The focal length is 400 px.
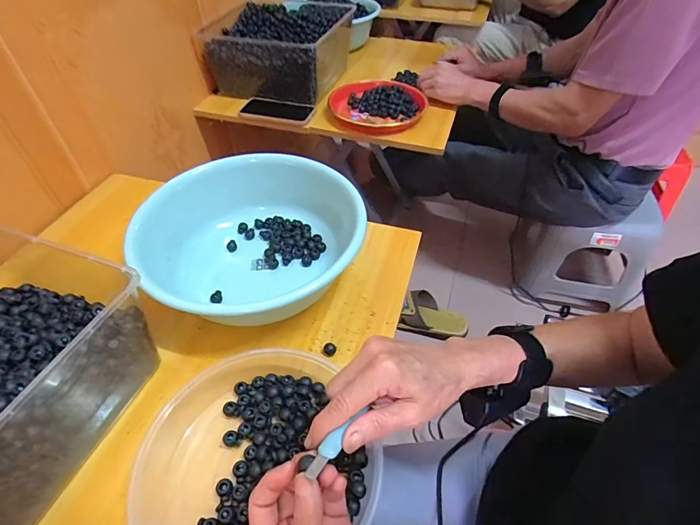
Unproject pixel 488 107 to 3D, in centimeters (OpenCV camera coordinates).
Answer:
(29.6, -33.1, 84.8)

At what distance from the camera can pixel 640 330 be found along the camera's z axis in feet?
1.135

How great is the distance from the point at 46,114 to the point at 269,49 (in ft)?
1.406

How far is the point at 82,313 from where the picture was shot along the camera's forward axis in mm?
450

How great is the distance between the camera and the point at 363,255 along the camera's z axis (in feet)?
1.982

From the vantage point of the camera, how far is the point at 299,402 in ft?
1.423

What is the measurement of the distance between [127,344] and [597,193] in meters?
0.914

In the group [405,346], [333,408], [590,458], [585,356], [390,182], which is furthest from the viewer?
[390,182]

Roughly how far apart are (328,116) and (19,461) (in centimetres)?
74.4

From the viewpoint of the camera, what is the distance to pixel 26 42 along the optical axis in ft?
1.877

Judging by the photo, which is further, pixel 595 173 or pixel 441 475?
pixel 595 173

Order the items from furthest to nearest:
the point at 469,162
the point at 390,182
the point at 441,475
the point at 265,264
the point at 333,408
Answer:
the point at 390,182, the point at 469,162, the point at 265,264, the point at 441,475, the point at 333,408

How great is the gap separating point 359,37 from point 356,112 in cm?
38.5

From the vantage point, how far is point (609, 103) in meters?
0.718

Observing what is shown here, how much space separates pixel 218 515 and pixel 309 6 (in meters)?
1.115

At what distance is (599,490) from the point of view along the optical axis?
38.4 cm

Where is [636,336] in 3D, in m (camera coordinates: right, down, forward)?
(0.249, 0.064, 0.345)

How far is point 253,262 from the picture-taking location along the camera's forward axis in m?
0.588

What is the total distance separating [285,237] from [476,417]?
0.374 metres

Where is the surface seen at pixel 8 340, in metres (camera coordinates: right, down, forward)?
(-0.362, 0.082, 0.422)

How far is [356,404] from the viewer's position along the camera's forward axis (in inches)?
11.16

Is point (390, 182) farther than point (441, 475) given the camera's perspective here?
Yes

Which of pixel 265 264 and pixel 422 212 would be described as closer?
pixel 265 264
